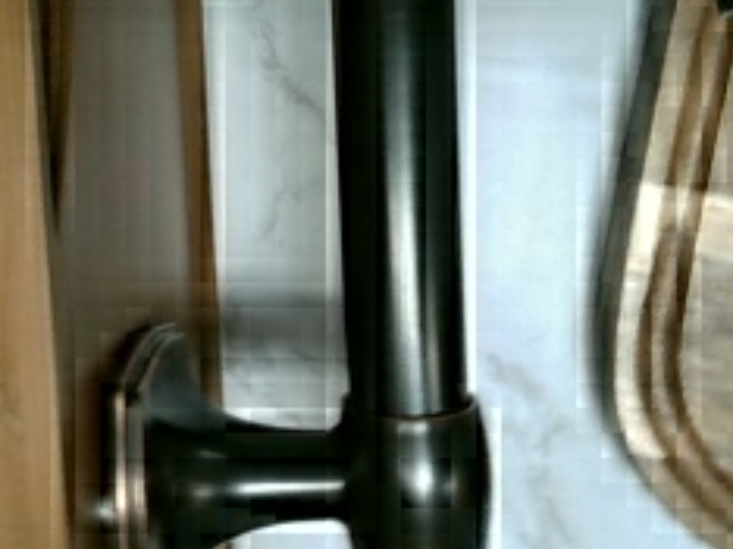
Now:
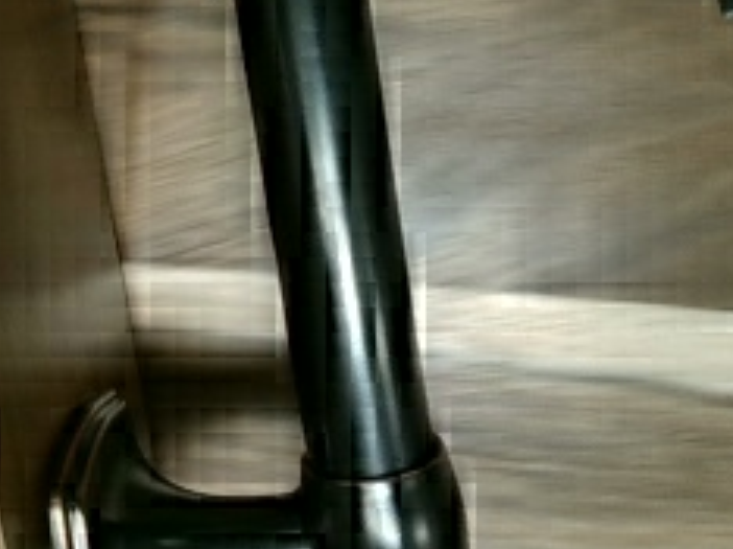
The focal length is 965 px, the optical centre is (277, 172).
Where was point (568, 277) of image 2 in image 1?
out of view
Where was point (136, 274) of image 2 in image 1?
[719, 208]
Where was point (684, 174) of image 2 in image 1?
out of view
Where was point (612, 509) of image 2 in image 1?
out of view
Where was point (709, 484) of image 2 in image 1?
out of view
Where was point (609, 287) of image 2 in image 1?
out of view
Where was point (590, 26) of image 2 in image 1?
out of view
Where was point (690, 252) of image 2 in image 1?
out of view
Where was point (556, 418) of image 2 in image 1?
out of view
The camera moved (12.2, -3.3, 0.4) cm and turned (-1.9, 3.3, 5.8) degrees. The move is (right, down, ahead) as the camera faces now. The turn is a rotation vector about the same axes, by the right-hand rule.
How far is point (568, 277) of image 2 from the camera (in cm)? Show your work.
In image 1: out of view, so can't triangulate
Depth: about 22.3 cm
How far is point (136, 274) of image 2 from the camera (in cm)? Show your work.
In image 1: (719, 208)
Lens distortion: small
Without the rotation = (719, 208) rotated by (1.9, -3.3, -5.8) degrees = (653, 135)
Parallax in x = 653 - 136 = 517 px
Pixels from centre = 653 - 277 = 376 px
Depth = (focal length * move right - pixels from centre * move ahead) / parallax = (965 * 12.2 - 376 * 0.4) / 517 = (11773 - 150.4) / 517 = 11622.6 / 517 = 22.5 cm
